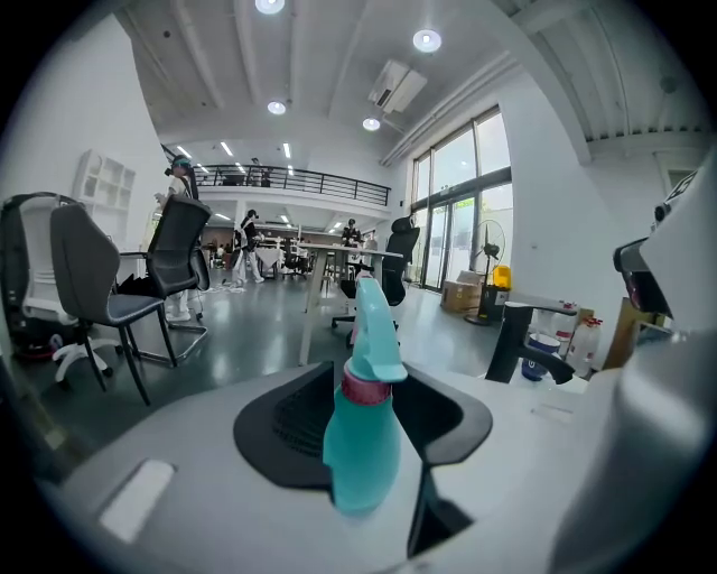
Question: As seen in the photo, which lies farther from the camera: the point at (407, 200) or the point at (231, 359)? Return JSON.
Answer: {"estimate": "point at (407, 200)"}

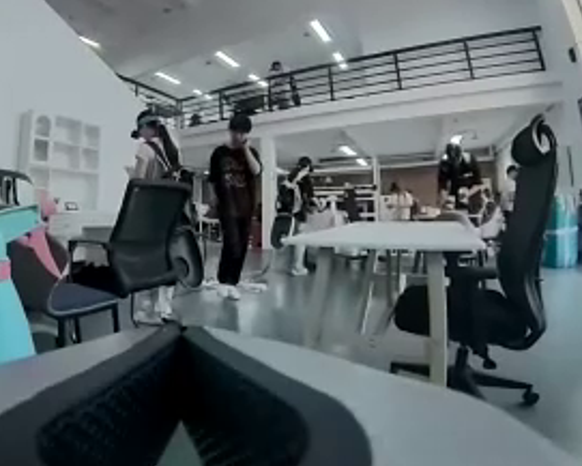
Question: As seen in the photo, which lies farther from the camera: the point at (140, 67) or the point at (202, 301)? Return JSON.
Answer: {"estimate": "point at (140, 67)"}

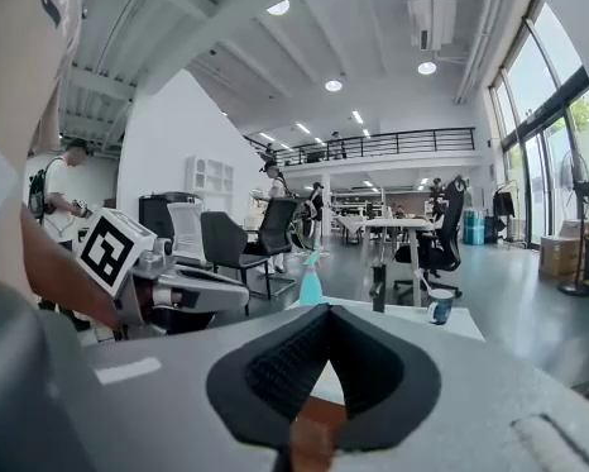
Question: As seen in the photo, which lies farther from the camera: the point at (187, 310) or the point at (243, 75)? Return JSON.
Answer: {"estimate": "point at (243, 75)"}

